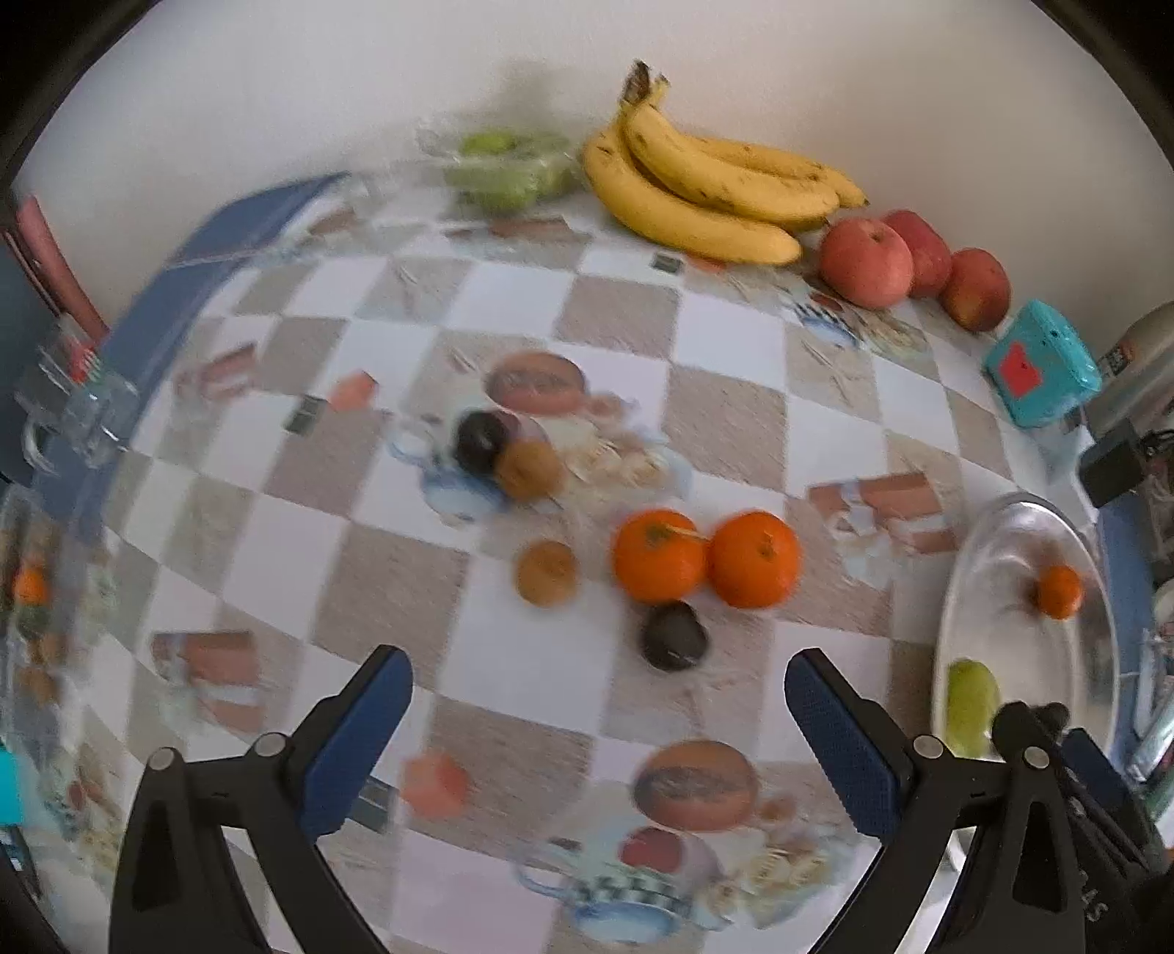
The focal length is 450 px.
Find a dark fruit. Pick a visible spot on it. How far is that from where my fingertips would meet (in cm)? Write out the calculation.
Where the fingertips would meet: pixel (593, 634), depth ≈ 13.1 cm
Dark fruit: pixel (483, 435), depth ≈ 18.5 cm
Ahead = object depth − fingertip depth = 18.5 − 13.1 = 5.4 cm
Right of the fingertips ≈ -4.7 cm
Down from the fingertips ≈ -6.9 cm
Straight-line distance = √(ahead² + right² + down²) = √(5.4² + (-4.7)² + (-6.9)²) = 9.9 cm
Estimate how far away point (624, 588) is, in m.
0.169
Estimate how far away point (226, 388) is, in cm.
21.8
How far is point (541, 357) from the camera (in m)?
0.228
